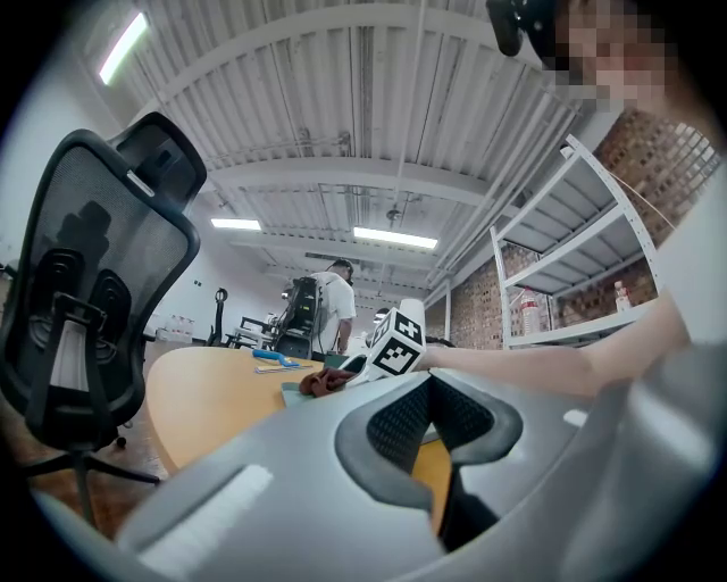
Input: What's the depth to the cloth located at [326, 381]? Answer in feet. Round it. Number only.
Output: 1
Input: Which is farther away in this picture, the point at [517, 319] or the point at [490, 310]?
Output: point at [490, 310]
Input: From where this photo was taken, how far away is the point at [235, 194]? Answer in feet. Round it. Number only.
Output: 8
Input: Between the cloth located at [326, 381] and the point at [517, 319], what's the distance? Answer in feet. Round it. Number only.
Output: 7
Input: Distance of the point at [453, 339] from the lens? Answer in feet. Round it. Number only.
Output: 9
